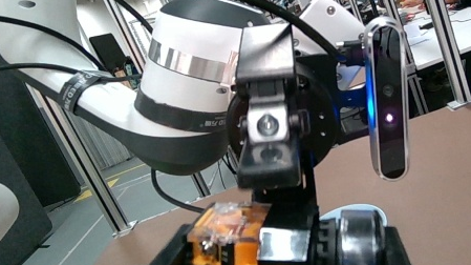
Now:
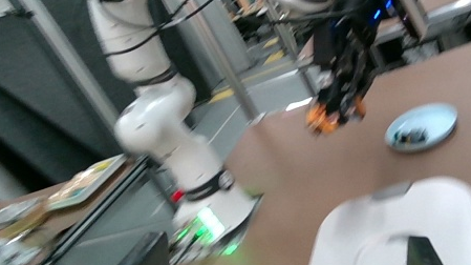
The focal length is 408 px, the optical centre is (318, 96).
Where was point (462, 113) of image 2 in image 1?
[392, 213]
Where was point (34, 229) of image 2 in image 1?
out of view
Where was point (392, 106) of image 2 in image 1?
hidden
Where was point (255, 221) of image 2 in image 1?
out of view
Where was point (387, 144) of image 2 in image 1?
hidden
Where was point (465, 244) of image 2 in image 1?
out of view
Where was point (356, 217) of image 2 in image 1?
out of view
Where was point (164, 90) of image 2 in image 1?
out of view
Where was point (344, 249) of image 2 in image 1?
out of view
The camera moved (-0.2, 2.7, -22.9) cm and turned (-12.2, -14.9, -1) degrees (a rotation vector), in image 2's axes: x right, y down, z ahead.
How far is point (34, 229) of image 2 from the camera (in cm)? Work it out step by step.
In image 1: out of view, so can't triangulate
Depth: about 152.4 cm
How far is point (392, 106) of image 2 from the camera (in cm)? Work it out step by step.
In image 1: hidden, so can't triangulate
Depth: about 126.0 cm
